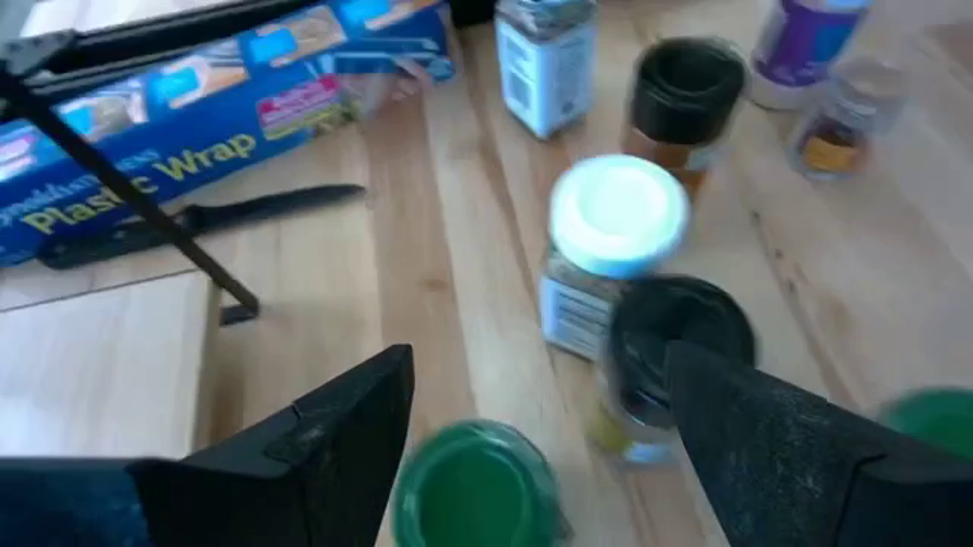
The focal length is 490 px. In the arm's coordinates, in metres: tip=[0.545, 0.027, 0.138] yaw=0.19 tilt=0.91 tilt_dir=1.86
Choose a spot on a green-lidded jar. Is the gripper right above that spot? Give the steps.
Green-lidded jar: at (931, 415)
Spot straight below the gripper: (552, 475)
Error right in the image ~ 0.100 m
Error up in the image ~ -0.006 m (measured in the arm's xy plane; from this camera angle, the point appears above the landing spot)
Image right, in the arm's axes = (cos(yaw), sin(yaw)) = (cos(0.19), sin(0.19)) = (0.982, 0.189)
Image up, in the arm's axes = (-sin(yaw), cos(yaw)) = (-0.189, 0.982)
Move = error right * image right + error up * image up = 0.100 * (0.982, 0.189) + (-0.006) * (-0.189, 0.982) = (0.099, 0.013) m
Goal = tip + move = (0.545, 0.027) + (0.099, 0.013) = (0.644, 0.040) m
Distance to move = sqrt(0.099**2 + 0.013**2) = 0.100 m
Lined up (within 0.02 m)? 0.100 >= 0.02, so no
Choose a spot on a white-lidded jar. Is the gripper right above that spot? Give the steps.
White-lidded jar: at (619, 202)
Spot straight below the gripper: (552, 475)
Error right in the image ~ 0.030 m
Error up in the image ~ 0.067 m
Image right, in the arm's axes = (cos(yaw), sin(yaw)) = (cos(0.19), sin(0.19)) = (0.982, 0.189)
Image up, in the arm's axes = (-sin(yaw), cos(yaw)) = (-0.189, 0.982)
Move = error right * image right + error up * image up = 0.030 * (0.982, 0.189) + 0.067 * (-0.189, 0.982) = (0.017, 0.071) m
Goal = tip + move = (0.545, 0.027) + (0.017, 0.071) = (0.562, 0.098) m
Distance to move = sqrt(0.017**2 + 0.071**2) = 0.073 m
Lined up (within 0.02 m)? 0.073 >= 0.02, so no
